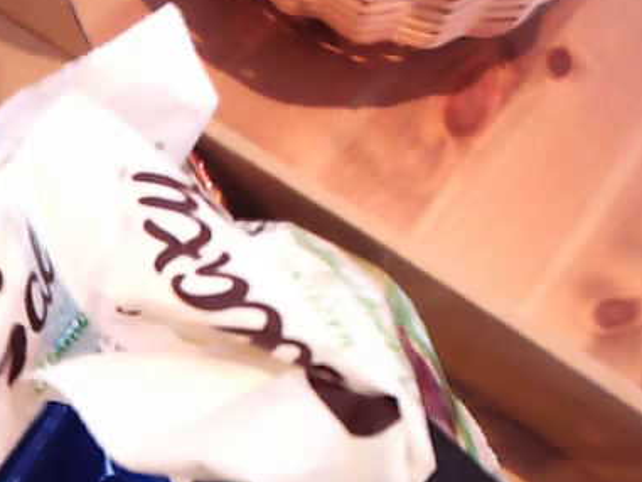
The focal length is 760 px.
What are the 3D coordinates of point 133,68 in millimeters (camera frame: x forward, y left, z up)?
(169, 41, 38)

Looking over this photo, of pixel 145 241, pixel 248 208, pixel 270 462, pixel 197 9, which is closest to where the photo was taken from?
pixel 270 462

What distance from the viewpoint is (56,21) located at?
0.668ft

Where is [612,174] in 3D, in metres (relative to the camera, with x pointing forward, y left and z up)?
(0.290, -0.110, 0.025)

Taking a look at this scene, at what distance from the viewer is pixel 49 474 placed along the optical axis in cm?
16.0

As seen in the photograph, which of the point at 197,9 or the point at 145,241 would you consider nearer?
the point at 145,241

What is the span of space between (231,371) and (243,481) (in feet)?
0.059

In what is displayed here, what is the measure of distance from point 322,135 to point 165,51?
11.6 cm

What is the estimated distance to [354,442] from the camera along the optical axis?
9.3 cm

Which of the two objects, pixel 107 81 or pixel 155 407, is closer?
pixel 155 407

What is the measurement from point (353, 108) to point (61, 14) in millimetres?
120

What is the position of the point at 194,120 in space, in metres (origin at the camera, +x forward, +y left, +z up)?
(0.182, 0.030, 0.029)

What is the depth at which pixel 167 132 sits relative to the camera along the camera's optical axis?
0.585 ft

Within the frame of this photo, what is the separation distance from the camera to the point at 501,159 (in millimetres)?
288

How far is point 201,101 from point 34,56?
0.208 feet

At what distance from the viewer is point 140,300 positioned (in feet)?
0.364

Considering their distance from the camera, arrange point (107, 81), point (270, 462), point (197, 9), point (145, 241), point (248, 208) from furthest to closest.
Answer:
point (197, 9)
point (248, 208)
point (107, 81)
point (145, 241)
point (270, 462)

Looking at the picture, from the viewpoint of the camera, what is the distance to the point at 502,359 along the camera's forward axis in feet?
0.721

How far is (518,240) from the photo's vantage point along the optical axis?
0.277m

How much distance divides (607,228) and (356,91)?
10.6 centimetres

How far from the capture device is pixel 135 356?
0.111m

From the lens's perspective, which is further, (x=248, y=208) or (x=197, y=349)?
(x=248, y=208)

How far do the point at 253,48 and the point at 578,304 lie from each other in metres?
0.153
